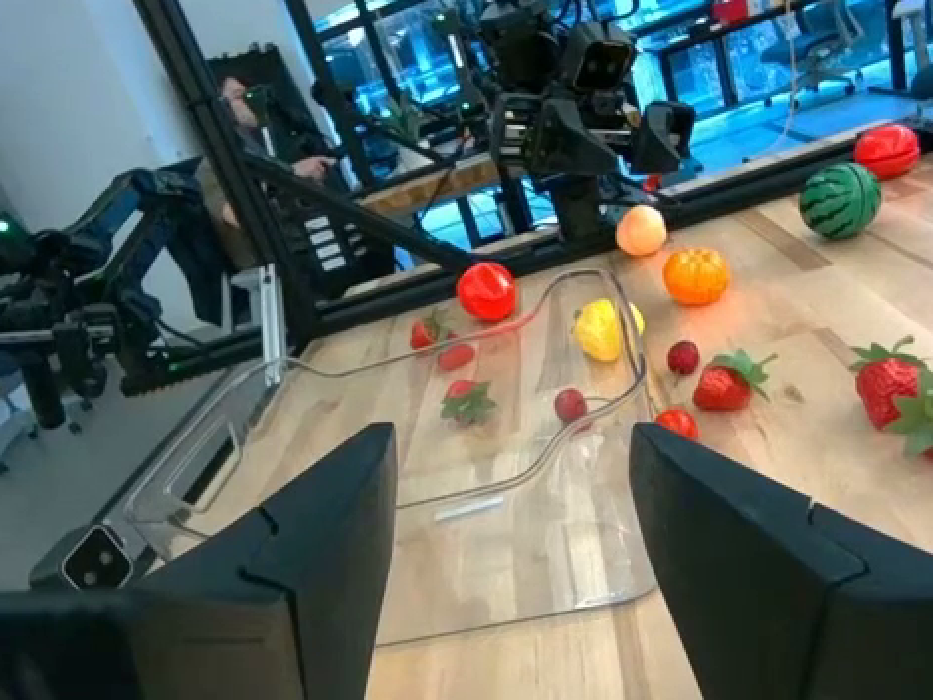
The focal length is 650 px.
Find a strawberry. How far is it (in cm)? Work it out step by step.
Location: (735, 374)
Opposite edges: (734, 352), (734, 408)
Size in the image = 408 - 352 = 56 px
Physical size ≈ 3.4 cm
Distance = focal length · physical size / size in the image = 650 · 3.4 / 56 = 39.5 cm
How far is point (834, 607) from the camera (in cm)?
5.8
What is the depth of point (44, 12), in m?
3.246
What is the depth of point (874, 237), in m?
0.537
